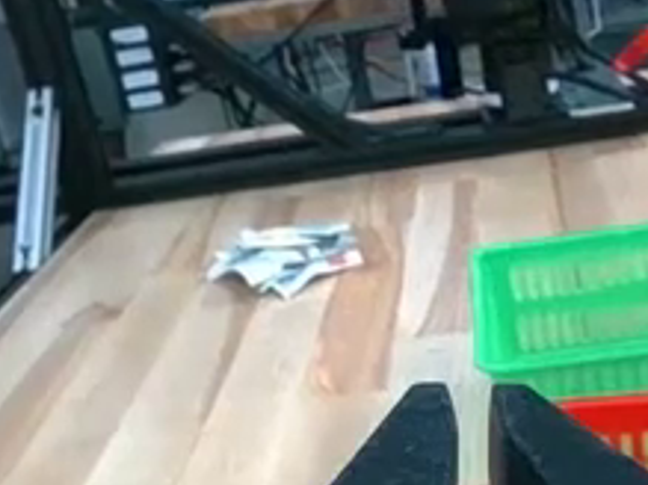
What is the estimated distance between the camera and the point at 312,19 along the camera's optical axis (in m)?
1.673

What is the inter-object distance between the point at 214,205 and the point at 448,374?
1.157 ft

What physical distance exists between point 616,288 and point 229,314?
0.231 meters

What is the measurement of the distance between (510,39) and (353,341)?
32.0cm

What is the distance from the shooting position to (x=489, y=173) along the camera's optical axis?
70.3cm

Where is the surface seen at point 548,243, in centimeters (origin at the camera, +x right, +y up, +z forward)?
(10.3, -0.1, 43.4)

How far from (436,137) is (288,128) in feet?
0.484

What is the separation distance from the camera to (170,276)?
639 mm

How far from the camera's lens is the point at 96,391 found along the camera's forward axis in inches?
19.99

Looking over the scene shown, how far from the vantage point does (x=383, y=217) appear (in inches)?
26.04

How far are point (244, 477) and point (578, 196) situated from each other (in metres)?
0.325

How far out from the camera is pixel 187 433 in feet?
1.479

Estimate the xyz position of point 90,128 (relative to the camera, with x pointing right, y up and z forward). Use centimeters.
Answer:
(-18.3, 8.9, 78.3)

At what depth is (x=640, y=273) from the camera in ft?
1.420

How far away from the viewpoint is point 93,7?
758 millimetres

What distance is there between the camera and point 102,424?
476mm

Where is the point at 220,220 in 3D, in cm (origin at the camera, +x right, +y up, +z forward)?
(-7.5, 1.6, 72.0)

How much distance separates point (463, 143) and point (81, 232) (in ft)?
0.996
